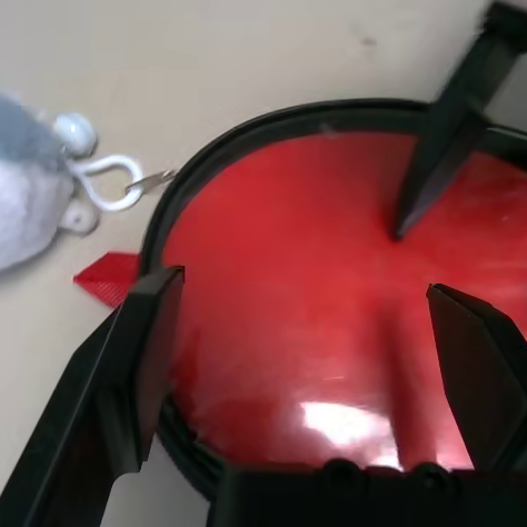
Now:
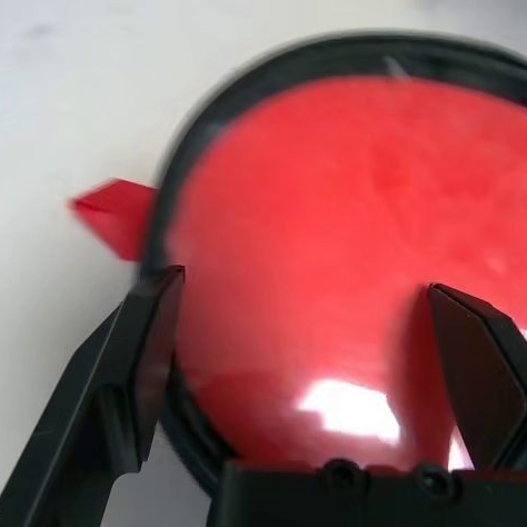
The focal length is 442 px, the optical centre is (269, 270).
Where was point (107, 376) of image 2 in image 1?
on the gripper
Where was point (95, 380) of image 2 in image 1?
on the gripper
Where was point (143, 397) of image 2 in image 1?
on the gripper
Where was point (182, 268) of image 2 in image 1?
on the gripper
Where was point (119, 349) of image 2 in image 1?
on the gripper
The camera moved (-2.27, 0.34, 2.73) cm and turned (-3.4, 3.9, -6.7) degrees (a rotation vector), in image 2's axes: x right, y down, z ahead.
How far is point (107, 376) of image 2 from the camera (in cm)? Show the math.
Same point in image 1: it moves with the camera, so can't triangulate
Depth ≈ 7.8 cm
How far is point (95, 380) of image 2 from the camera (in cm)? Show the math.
Same point in image 1: it moves with the camera, so can't triangulate
Depth ≈ 7.7 cm
